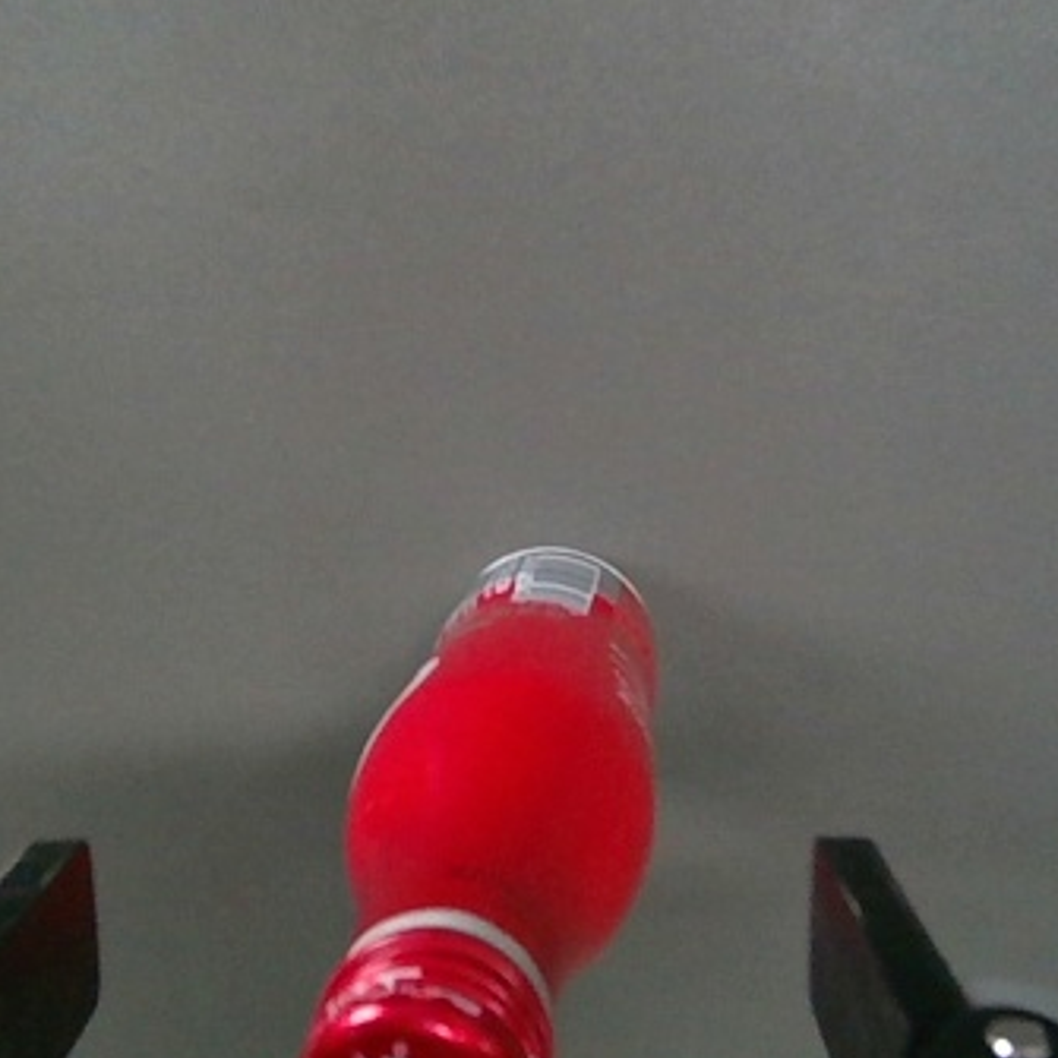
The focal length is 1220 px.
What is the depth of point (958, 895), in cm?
31.2
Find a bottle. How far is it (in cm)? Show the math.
Location: (506, 787)
Edge pixels: (349, 854), (628, 908)
Span in pixels = √((628 - 349)² + (908 - 854)²) = 284 px
Real span ≈ 4.3 cm
Distance = focal length × real span / span in pixels = 1220 × 4.3 / 284 = 18.5 cm
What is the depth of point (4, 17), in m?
0.309
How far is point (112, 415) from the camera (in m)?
0.318
